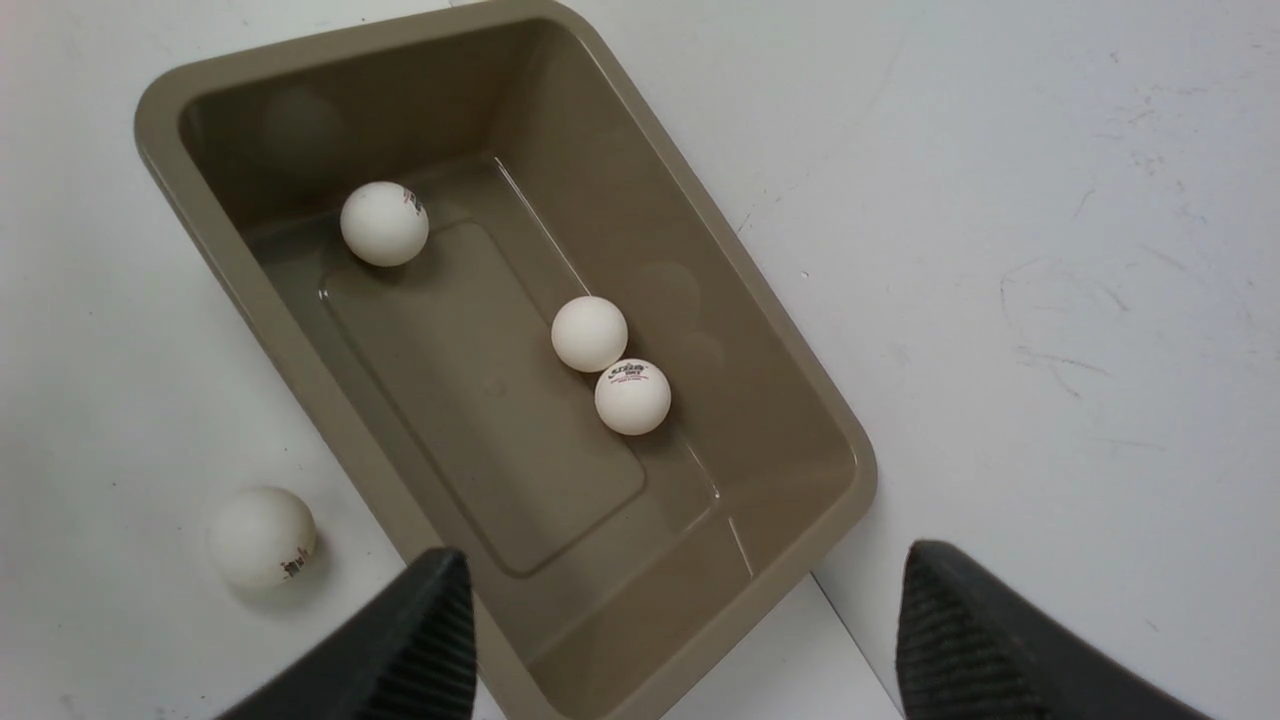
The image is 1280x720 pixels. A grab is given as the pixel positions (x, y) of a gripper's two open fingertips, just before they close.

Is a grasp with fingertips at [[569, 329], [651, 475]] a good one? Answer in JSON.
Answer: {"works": false, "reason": "finger_hits_object"}

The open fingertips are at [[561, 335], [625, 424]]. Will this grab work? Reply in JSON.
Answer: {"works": false, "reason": "too_narrow"}

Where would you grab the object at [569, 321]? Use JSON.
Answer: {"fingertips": [[546, 310], [640, 449]]}

